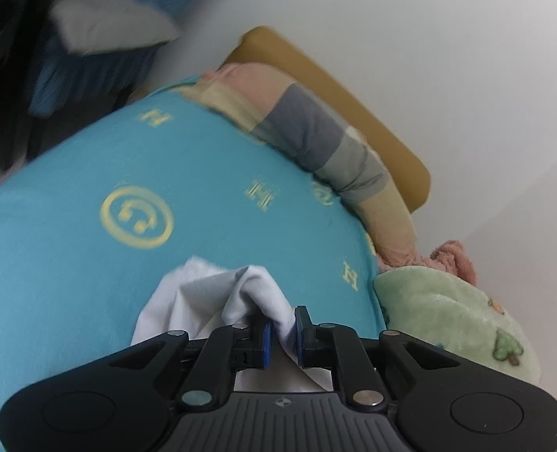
Operator: Give me the range from the camera to the spot at <238, 397>.
Robot: Approx. 59 millimeters
Operator: Which object, the spot at <65, 135> or the spot at <497, 218>, has more distance to the camera?
Robot: The spot at <497, 218>
Operator: How far does the camera sit from the spot at <178, 47>?
Robot: Approx. 960 millimeters
Operator: Is the spot at <133, 21> at a shallower depth than the spot at <434, 311>?
Robot: No
Operator: The spot at <238, 397> is how far from the spot at <353, 71>?
Robot: Approx. 1066 millimeters
